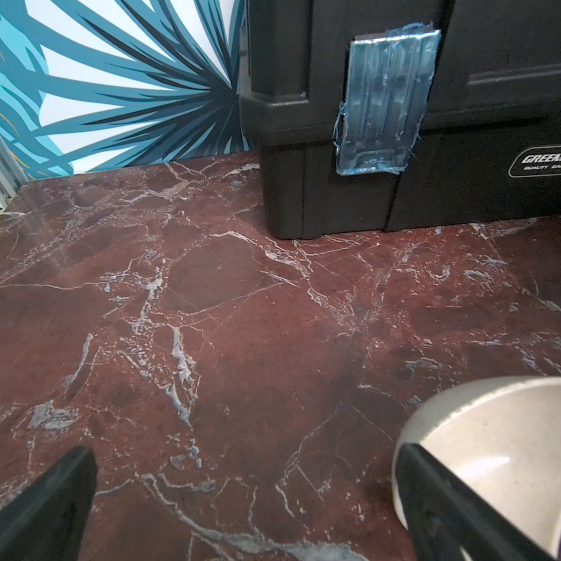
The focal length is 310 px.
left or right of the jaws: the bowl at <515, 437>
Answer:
Right
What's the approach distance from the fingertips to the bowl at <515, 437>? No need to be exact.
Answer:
Roughly 0.02 meters
